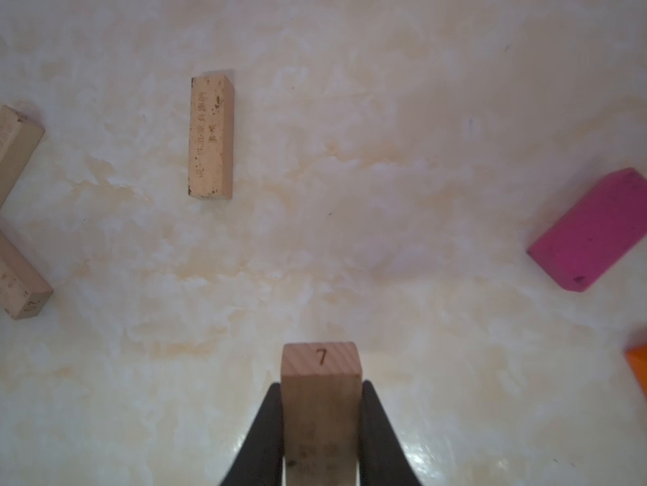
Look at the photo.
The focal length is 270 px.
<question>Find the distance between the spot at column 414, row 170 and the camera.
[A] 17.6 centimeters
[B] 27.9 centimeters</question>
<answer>A</answer>
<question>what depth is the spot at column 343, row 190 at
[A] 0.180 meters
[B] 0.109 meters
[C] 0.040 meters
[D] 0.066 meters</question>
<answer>A</answer>
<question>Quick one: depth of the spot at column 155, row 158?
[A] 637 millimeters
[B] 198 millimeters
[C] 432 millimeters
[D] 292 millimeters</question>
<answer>B</answer>
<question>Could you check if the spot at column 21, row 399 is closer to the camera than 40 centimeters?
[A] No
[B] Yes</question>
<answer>B</answer>
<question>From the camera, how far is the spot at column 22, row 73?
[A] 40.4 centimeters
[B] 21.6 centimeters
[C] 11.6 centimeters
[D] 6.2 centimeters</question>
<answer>B</answer>
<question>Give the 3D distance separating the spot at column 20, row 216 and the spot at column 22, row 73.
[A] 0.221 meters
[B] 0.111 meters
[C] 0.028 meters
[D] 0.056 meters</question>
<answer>B</answer>
